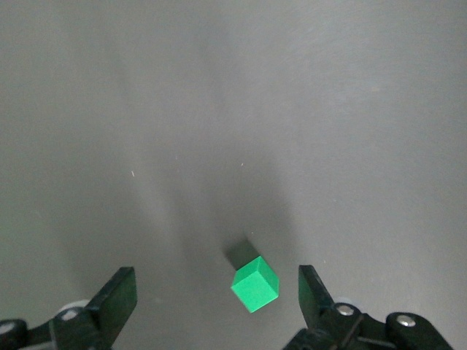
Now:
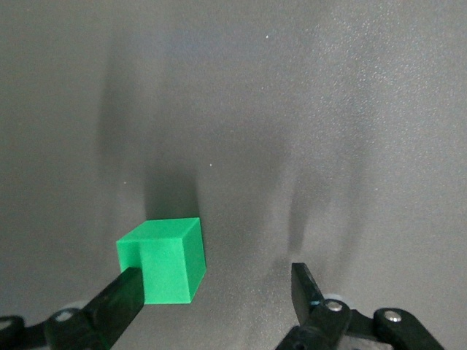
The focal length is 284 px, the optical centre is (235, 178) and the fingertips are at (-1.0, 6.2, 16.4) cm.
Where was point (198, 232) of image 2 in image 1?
[264, 263]
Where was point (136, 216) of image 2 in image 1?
[231, 272]
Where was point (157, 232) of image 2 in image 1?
[246, 275]
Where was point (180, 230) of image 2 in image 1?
[254, 267]
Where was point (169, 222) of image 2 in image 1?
[247, 266]
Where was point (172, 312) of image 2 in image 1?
[271, 311]
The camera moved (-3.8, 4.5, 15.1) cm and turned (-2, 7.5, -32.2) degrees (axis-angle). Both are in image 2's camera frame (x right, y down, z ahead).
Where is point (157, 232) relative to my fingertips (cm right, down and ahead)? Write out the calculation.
In image 1: (246, 275)
Lens distortion: small, but the parallax is too slight for a reliable depth
Estimated depth: about 14.7 cm
Right of the camera = (x - centre x) * depth / focal length = (157 - 235) * 14.7 / 284 = -4.0 cm
Down from the camera = (y - centre y) * depth / focal length = (232 - 178) * 14.7 / 284 = 2.8 cm
From the fingertips = (right, down, depth) - fingertips = (-4.0, 2.8, 14.7) - (-1.0, 6.2, 16.4) = (-3.0, -3.4, -1.7) cm
Between the fingers? no
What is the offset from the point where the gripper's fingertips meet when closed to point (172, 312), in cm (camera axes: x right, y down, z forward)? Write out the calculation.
In image 1: (271, 311)
Lens distortion: small
Corrected for the turn = (271, 311) rotated by (2, -7.5, 32.2) degrees = (162, 289)
Shift in y = 289 - 312 = -23 px
Pixels from centre = 289 - 178 = 111 px
Depth = (focal length * move down - pixels from centre * move ahead) / shift = (284 * 4.5 - 111 * 15.1) / (-23) = (1278 - 1676.1) / (-23) = -398.1 / (-23) = 17.3 cm
Right of the camera = (x - centre x) * depth / focal length = (172 - 235) * 17.3 / 284 = -3.8 cm
Down from the camera = (y - centre y) * depth / focal length = (312 - 178) * 17.3 / 284 = 8.2 cm
From the fingertips = (right, down, depth) - fingertips = (-3.8, 8.2, 17.3) - (-1.0, 6.2, 16.4) = (-2.8, 2.0, 0.9) cm
Between the fingers? no
